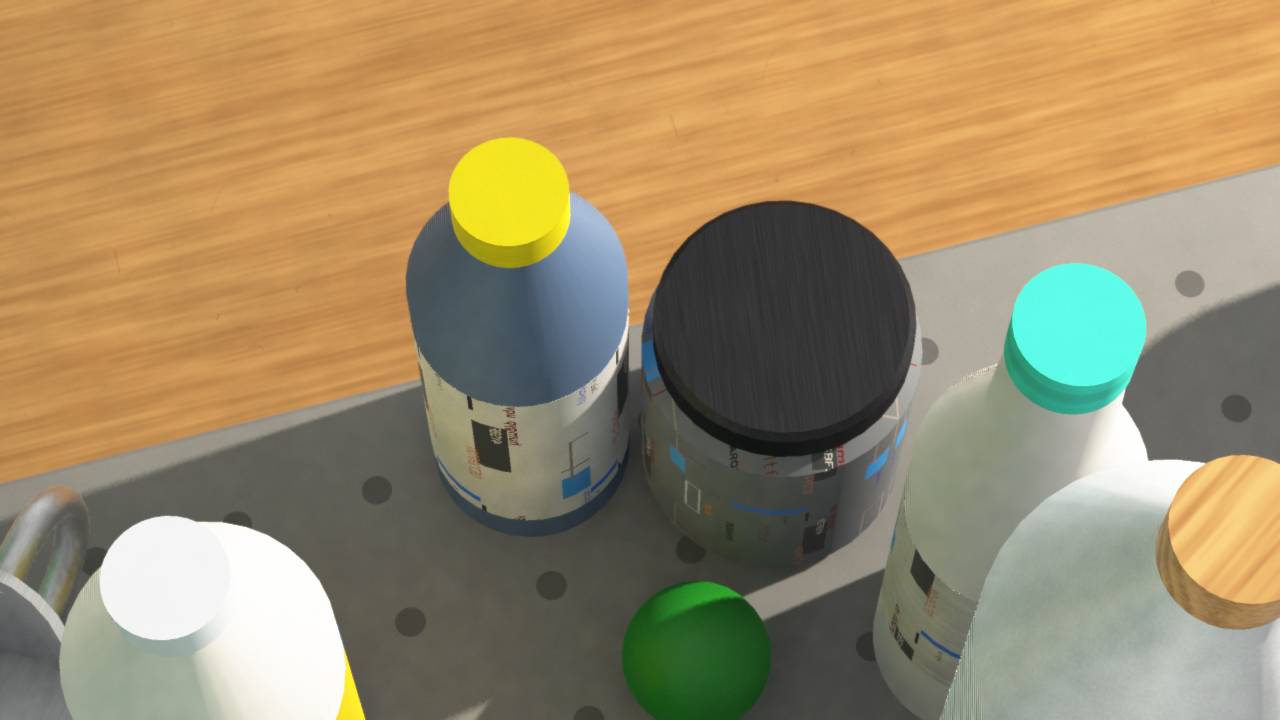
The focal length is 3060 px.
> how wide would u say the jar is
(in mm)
76 mm
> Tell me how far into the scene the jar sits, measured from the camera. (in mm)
819 mm
